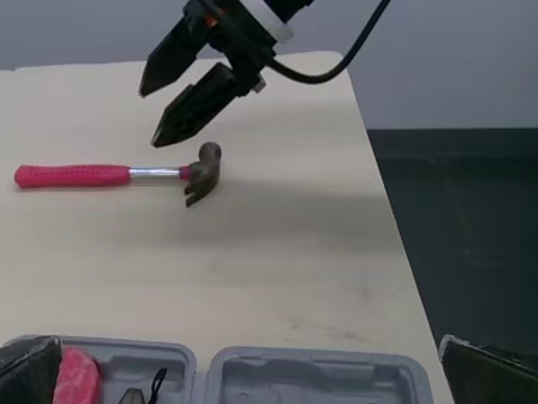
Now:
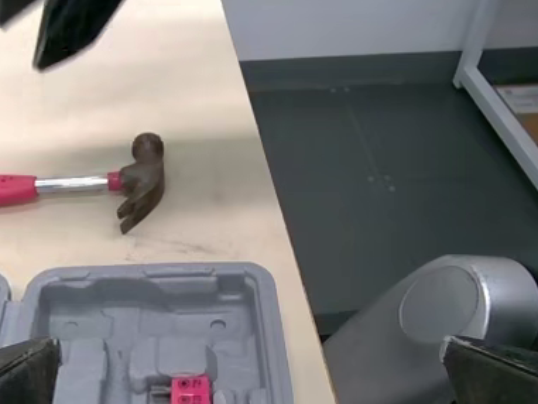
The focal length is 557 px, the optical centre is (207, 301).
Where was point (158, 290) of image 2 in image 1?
[322, 373]
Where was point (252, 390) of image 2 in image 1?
out of view
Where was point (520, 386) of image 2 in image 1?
on the gripper
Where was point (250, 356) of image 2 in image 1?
out of view
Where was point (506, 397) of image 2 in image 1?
on the gripper
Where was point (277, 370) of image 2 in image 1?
out of view
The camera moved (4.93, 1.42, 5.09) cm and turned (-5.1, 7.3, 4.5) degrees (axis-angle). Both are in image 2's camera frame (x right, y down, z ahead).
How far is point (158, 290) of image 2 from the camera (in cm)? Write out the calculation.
In image 1: (322, 373)
Lens distortion: small
With the camera's turn undone = (322, 373) rotated by (5.1, -7.3, -4.5) degrees = (252, 316)
Disparity in x = 252 − 158 = 94 px
Pixels from centre = 252 − 207 = 45 px
Depth = (focal length × move right − pixels from centre × move ahead) / disparity = (557 × 4.93 − 45 × 5.09) / 94 = (2746.01 − 229.05) / 94 = 2516.96 / 94 = 26.8 cm
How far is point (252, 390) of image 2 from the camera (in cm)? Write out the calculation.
In image 1: out of view, so can't triangulate
Depth ≈ 23.0 cm
